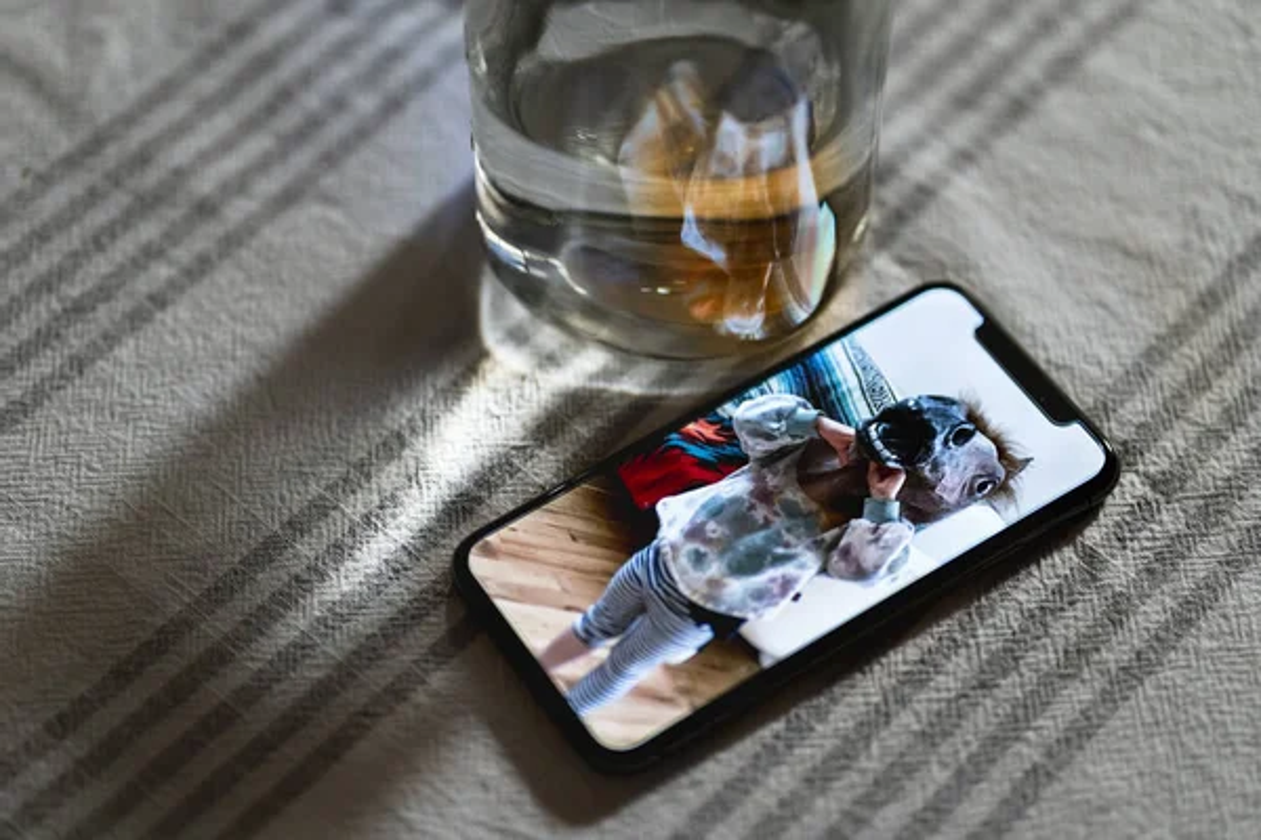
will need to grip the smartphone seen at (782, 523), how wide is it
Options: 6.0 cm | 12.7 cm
6.0 cm
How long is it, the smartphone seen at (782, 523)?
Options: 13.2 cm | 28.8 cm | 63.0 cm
13.2 cm
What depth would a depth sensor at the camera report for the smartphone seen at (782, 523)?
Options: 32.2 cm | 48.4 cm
48.4 cm
